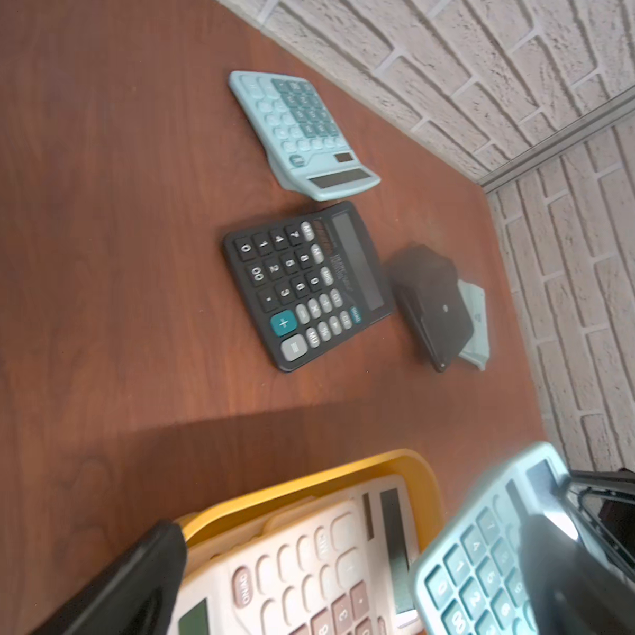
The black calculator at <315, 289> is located 9.7 inches from the end effector's fingertips.
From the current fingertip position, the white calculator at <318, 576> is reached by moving 0.8 inches left, 5.1 inches down and 2.5 inches forward.
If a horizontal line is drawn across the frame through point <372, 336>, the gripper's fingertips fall below it.
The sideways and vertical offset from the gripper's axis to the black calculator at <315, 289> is 1.4 inches left and 1.2 inches down.
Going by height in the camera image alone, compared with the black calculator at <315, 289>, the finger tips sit lower.
